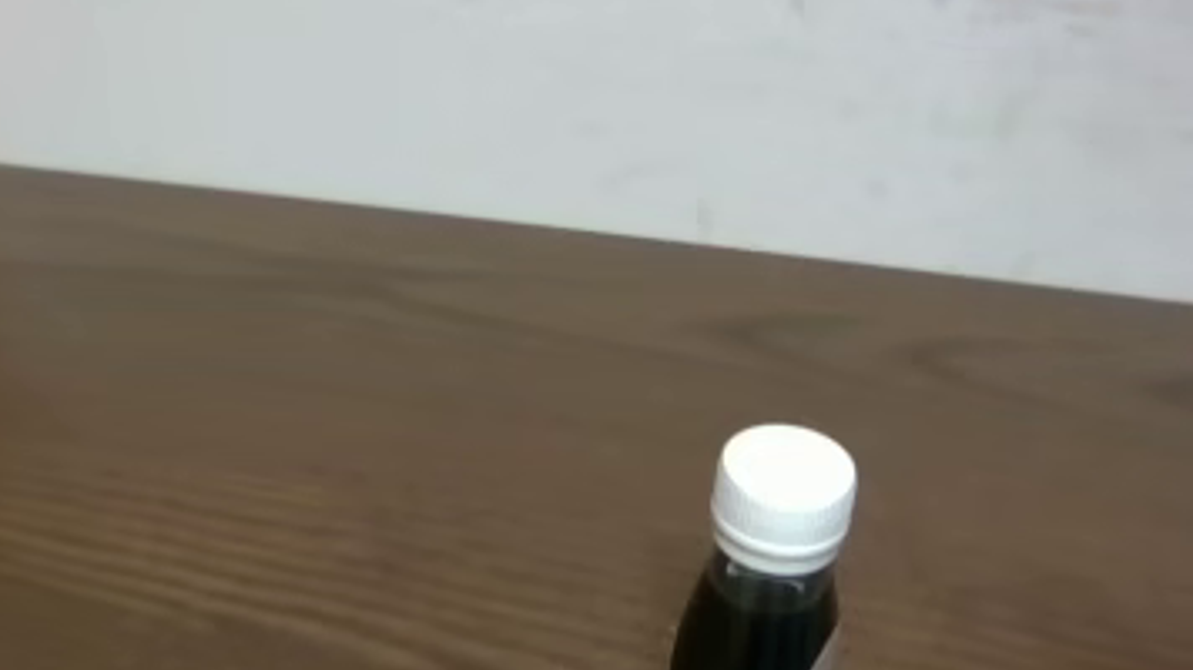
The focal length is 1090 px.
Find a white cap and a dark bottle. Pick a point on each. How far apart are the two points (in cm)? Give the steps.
White cap: at (785, 474), depth: about 23.0 cm
Dark bottle: at (762, 611), depth: about 23.8 cm
Offset in the image plane: about 3.1 cm
Depth offset = 23.8 - 23.0 = 0.8 cm
Straight-line distance = sqrt(offset in the image plane^2 + depth offset^2) = sqrt(3.1^2 + 0.8^2) = 3.2 cm
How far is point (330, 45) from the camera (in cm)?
60.3
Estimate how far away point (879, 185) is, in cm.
56.7
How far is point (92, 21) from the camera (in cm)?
63.1
